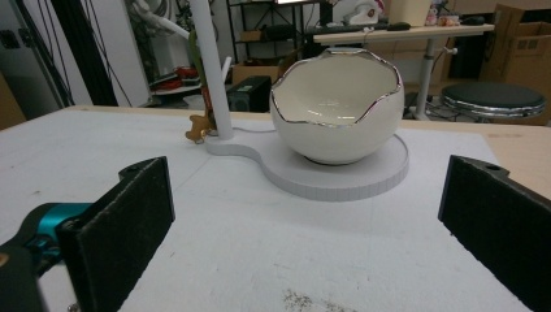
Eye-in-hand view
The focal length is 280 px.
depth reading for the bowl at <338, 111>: 34 cm
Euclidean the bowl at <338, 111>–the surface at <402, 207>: 14 cm
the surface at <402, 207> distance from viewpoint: 25 cm
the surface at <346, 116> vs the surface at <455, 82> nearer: the surface at <346, 116>
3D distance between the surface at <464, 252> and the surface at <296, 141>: 16 cm
